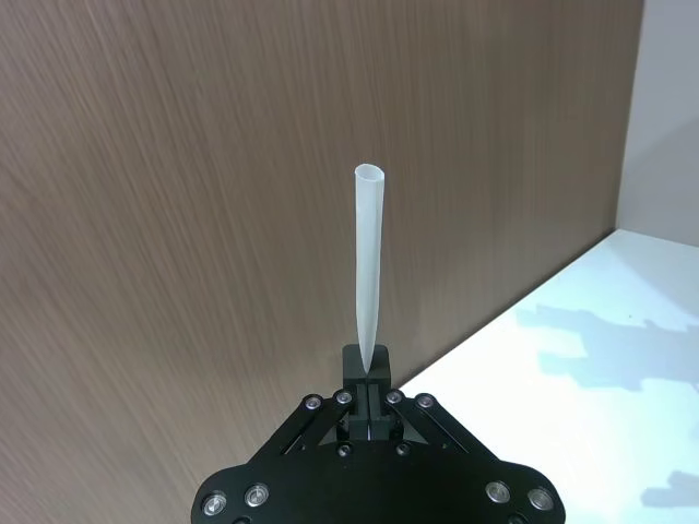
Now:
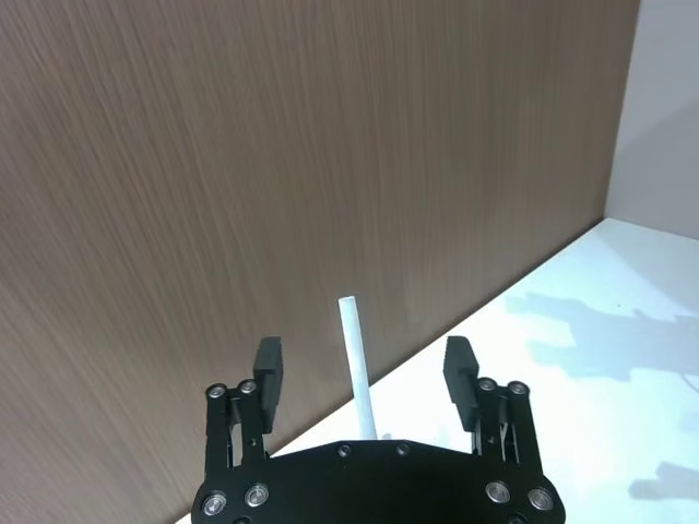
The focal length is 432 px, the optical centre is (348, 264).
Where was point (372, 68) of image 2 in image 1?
[381, 98]
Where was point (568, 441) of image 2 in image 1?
[579, 450]
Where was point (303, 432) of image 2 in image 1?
hidden
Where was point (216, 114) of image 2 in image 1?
[238, 146]
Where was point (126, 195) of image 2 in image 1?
[157, 223]
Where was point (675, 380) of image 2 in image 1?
[687, 390]
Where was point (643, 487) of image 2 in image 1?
[655, 495]
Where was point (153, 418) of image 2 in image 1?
[180, 428]
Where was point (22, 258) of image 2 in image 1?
[67, 281]
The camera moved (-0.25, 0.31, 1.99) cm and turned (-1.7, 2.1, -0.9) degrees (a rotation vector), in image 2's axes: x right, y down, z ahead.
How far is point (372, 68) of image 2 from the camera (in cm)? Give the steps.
Match in image 1: (381, 98)
Lens distortion: small
Corrected for the turn = (381, 98) rotated by (1.7, -2.1, 0.9) degrees = (368, 84)
Shift in y = 84 - 68 = 16 px
Pixels from centre = 84 - 264 = -180 px
Depth = (focal length * move down - pixels from centre * move ahead) / shift = (432 * 0.31 - (-180) * 1.99) / 16 = (133.92 - (-358.2)) / 16 = 492.12 / 16 = 30.8 cm
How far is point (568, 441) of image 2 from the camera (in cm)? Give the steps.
Match in image 1: (579, 450)
Lens distortion: small
Corrected for the turn = (579, 450) rotated by (1.7, -2.1, 0.9) degrees = (554, 435)
Shift in x = 554 - 568 = -14 px
Pixels from centre = 554 - 348 = 206 px
Depth = (focal length * move right - pixels from centre * move ahead) / shift = (432 * (-0.25) - 206 * 1.99) / (-14) = (-108 - 409.94) / (-14) = -517.94 / (-14) = 37.0 cm
